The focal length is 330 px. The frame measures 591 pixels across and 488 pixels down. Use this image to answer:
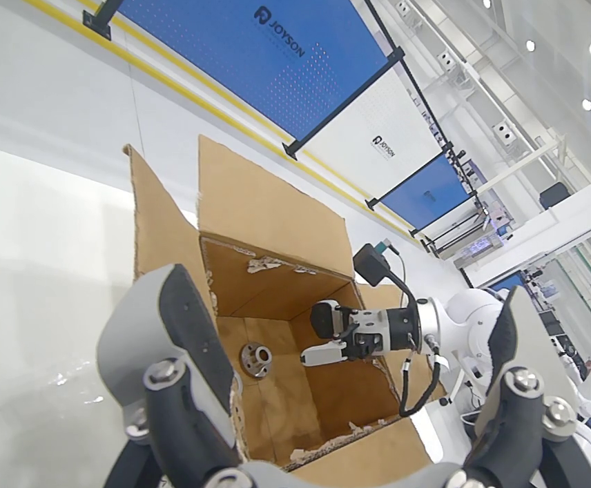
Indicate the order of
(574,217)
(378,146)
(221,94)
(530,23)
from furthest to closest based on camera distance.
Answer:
1. (530,23)
2. (574,217)
3. (378,146)
4. (221,94)

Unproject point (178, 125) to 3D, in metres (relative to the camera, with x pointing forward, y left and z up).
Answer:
(1.943, 0.623, 0.637)

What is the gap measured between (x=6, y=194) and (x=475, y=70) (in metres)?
7.360

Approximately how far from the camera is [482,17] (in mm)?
5890

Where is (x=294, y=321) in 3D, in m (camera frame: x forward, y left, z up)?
(0.617, 0.002, -0.145)

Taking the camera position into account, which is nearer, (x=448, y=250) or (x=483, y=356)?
(x=483, y=356)

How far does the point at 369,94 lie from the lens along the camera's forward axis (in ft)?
8.509

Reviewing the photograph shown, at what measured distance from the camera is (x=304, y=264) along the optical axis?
46.9 cm

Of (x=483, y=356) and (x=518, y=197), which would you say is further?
(x=518, y=197)

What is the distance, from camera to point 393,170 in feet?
11.230

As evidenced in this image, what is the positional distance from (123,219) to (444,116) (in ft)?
21.754

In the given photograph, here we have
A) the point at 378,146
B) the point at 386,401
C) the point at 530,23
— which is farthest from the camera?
the point at 530,23

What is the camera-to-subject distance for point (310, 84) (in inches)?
96.47

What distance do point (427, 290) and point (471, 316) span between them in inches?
146.85

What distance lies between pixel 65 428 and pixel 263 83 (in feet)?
7.927

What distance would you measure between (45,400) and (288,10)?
88.95 inches

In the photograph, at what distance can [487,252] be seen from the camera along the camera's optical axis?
5.223m

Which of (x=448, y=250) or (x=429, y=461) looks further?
(x=448, y=250)

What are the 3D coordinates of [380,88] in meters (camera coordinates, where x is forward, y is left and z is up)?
(2.565, -0.648, 1.206)

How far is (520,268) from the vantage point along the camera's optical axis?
4979mm

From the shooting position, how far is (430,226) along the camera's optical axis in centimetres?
452.9

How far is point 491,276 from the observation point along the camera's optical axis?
505.5 centimetres

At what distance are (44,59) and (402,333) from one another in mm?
1809
